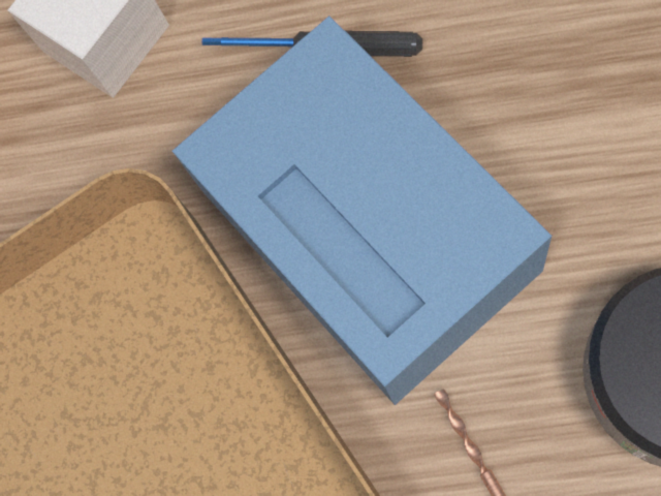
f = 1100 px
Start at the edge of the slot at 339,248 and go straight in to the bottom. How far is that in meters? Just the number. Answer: 0.006
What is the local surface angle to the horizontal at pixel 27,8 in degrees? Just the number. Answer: 0
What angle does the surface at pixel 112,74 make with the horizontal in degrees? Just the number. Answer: 90
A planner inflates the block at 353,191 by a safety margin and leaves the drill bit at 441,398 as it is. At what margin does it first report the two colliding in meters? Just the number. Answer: 0.008
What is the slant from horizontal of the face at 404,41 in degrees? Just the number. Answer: 11
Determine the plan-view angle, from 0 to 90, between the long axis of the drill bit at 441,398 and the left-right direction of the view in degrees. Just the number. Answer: 62
